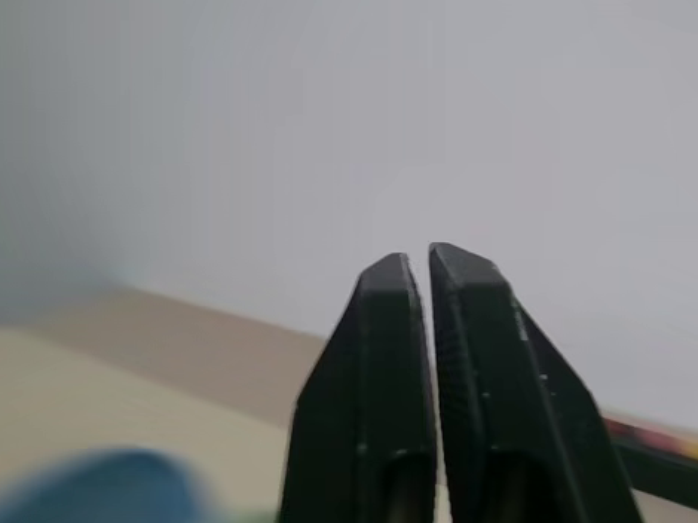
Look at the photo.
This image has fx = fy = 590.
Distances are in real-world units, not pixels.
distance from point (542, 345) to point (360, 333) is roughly 2.2 centimeters
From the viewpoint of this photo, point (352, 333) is 7.2 centimeters away.
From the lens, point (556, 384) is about 6.6 centimeters away.
